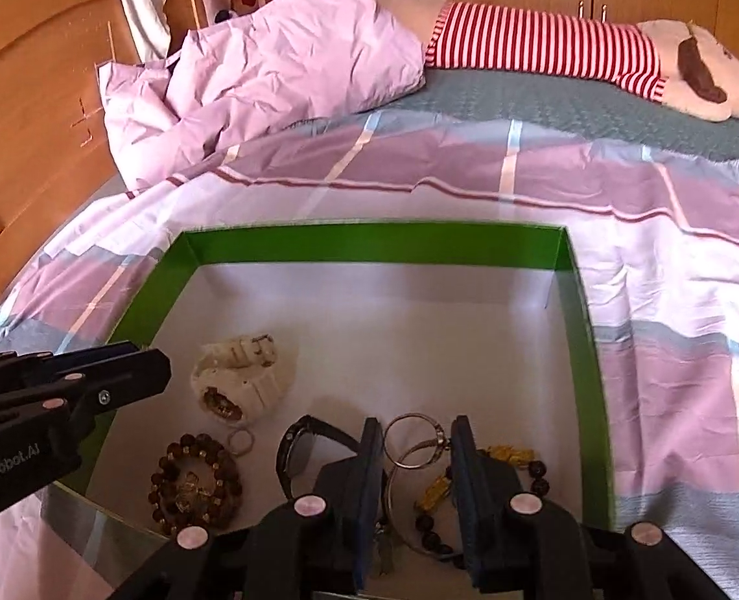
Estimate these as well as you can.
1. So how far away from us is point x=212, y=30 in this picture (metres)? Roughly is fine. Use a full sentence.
The range from the camera to point x=212, y=30 is 0.54 metres.
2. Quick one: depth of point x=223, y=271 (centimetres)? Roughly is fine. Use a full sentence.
Point x=223, y=271 has a depth from the camera of 31 centimetres.
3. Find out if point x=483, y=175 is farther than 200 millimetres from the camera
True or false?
true
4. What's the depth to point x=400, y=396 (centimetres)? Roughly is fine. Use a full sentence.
The distance between the lens and point x=400, y=396 is 24 centimetres.
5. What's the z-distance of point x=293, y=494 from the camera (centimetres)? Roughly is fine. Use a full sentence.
From where the picture was taken, point x=293, y=494 is about 20 centimetres away.
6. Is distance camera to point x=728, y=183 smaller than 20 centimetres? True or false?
false
